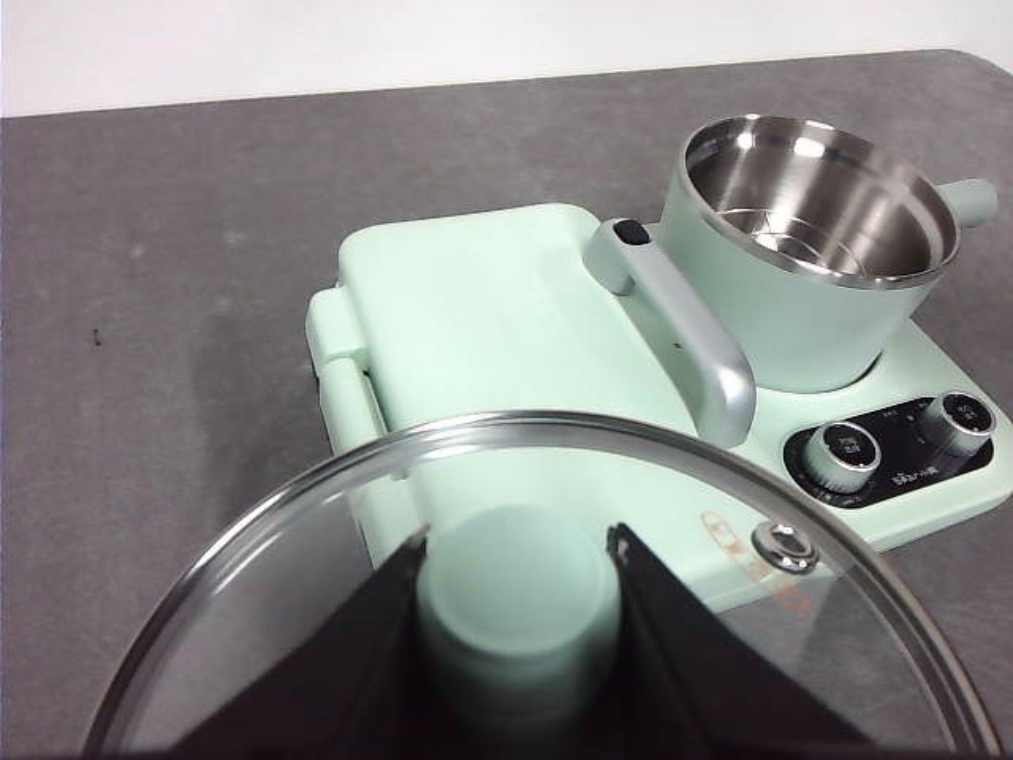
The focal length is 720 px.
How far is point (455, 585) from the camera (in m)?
0.105
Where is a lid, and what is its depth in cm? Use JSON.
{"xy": [831, 618], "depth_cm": 15.9}
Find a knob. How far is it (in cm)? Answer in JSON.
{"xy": [842, 455], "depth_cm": 36.5}
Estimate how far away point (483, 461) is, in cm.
18.6
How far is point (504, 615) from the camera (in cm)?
10.1
